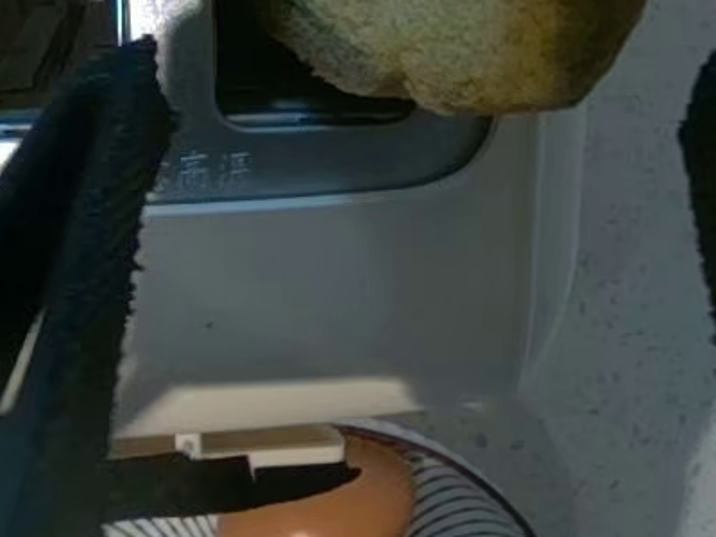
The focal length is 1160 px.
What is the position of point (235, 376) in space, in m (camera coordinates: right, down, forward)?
(-0.017, 0.015, 0.162)

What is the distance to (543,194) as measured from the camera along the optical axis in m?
0.16

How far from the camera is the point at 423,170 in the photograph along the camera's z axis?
15.5 centimetres

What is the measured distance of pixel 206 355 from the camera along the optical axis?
0.16m

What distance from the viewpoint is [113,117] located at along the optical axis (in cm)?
11.2

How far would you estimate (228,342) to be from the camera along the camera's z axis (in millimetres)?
159

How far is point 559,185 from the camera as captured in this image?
163 mm

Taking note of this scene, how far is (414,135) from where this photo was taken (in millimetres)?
154

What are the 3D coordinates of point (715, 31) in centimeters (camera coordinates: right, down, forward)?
(10.6, -7.1, 34.3)

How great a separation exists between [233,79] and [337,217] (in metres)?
0.02

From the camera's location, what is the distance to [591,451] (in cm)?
38.9

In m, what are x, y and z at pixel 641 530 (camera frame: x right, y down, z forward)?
(0.095, 0.087, 0.405)

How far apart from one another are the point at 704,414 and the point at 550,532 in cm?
6.4

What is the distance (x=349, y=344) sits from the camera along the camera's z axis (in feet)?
0.53
